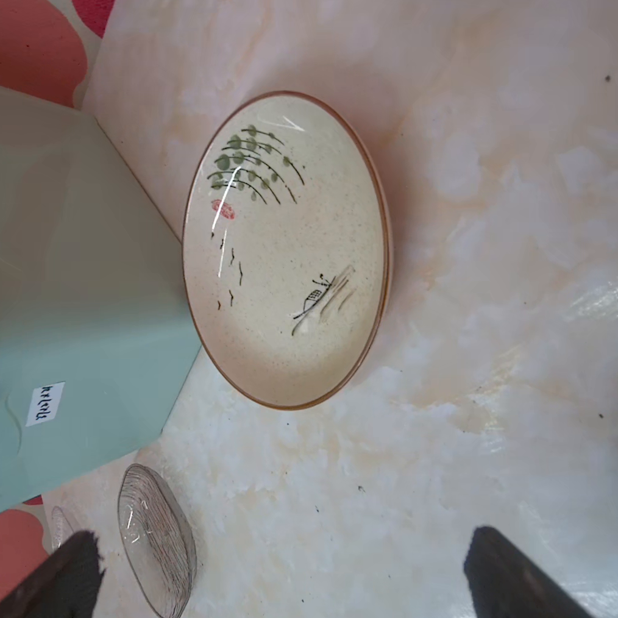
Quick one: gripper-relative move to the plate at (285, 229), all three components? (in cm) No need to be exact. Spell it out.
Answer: Right one centimetre, up one centimetre, forward twenty-two centimetres.
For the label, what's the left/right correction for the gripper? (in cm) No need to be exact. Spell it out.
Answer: Left fifteen centimetres.
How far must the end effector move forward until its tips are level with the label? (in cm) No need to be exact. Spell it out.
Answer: Sixteen centimetres.
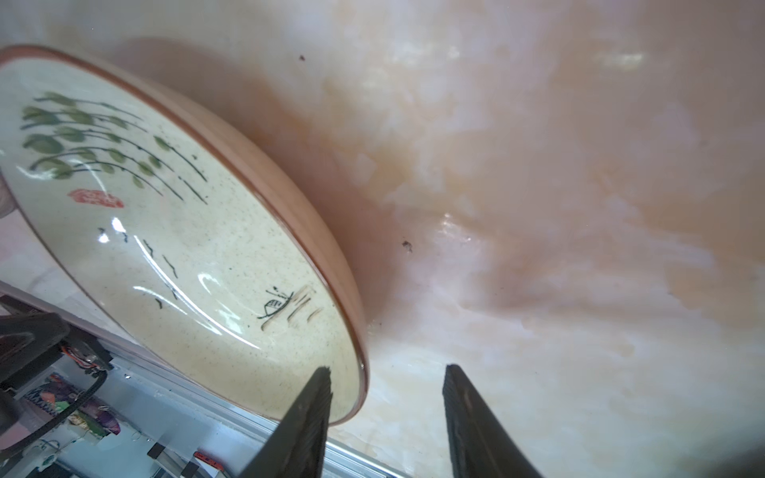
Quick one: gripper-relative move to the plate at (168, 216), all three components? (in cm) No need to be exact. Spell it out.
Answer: Left ten centimetres, up three centimetres, forward six centimetres.
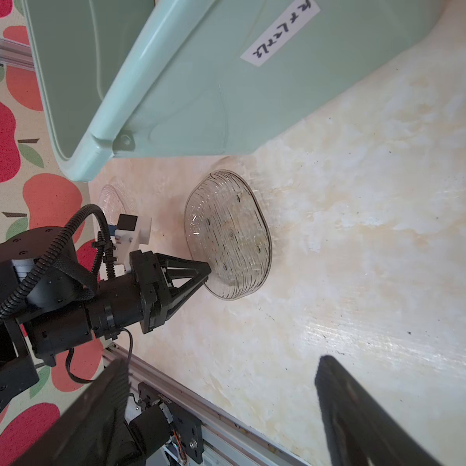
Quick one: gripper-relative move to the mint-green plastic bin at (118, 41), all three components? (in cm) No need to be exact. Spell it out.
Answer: Left ten centimetres, up twelve centimetres, forward twenty-three centimetres.
